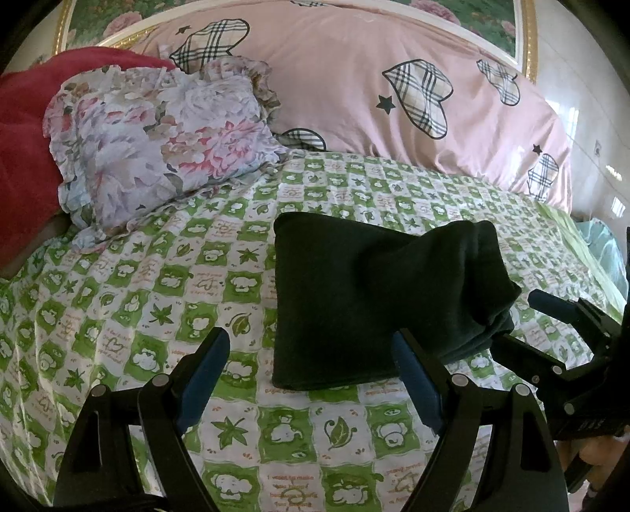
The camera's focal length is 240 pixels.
Who's farther from the camera here, the green-and-white checked bed sheet at column 157, row 315 or the spot at pixel column 380, row 377?
A: the green-and-white checked bed sheet at column 157, row 315
B: the spot at pixel column 380, row 377
Answer: A
Which is the more distant of the dark green pants at column 374, row 291 and the floral ruffled pillow at column 157, row 145?
A: the floral ruffled pillow
B: the dark green pants
Answer: A
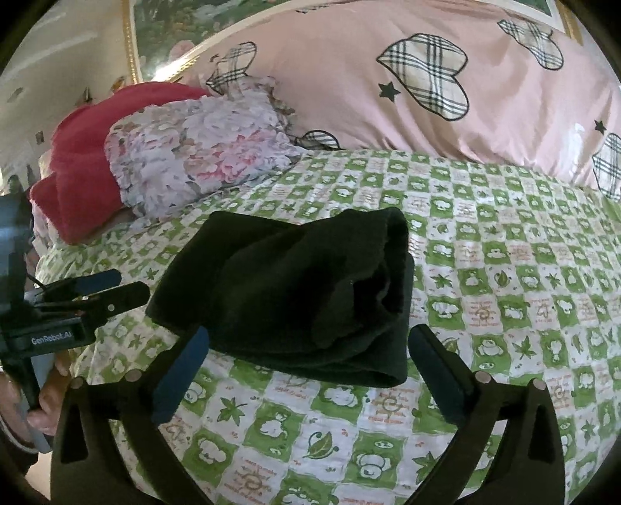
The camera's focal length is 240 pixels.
Who's farther from the camera here, the pants at column 294, row 291 or the spot at pixel column 472, row 237?
A: the spot at pixel column 472, row 237
B: the pants at column 294, row 291
Answer: A
Which is the more distant of the spot at pixel column 183, row 91 and the spot at pixel column 314, row 421?
A: the spot at pixel column 314, row 421
B: the spot at pixel column 183, row 91
Answer: B
